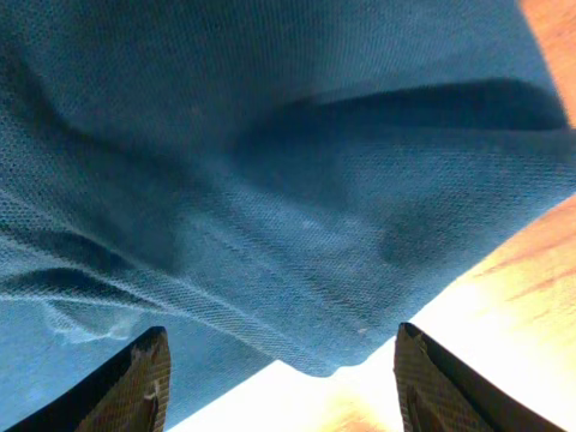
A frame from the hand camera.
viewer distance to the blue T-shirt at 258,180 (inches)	5
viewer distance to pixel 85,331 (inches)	6
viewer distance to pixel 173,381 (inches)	6
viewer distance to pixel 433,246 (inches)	5
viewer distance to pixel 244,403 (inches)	7
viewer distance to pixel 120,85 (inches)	4
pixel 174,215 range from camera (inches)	5
